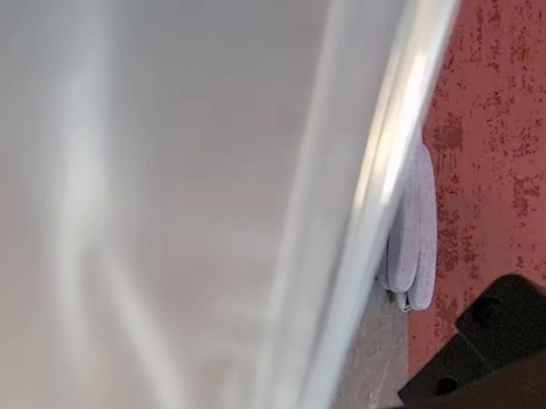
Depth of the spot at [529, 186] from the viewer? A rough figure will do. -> It's about 734 mm away.
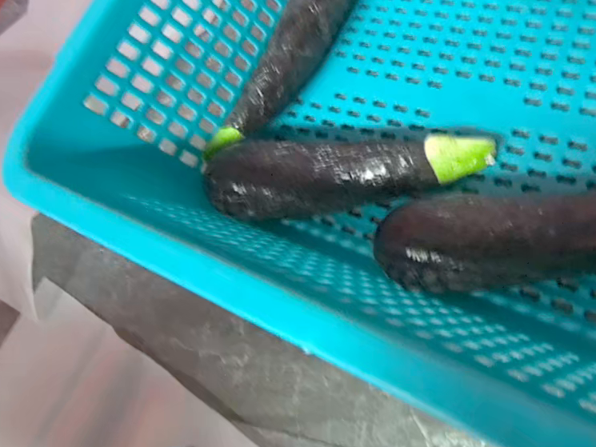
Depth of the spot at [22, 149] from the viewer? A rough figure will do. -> It's about 297 mm away.
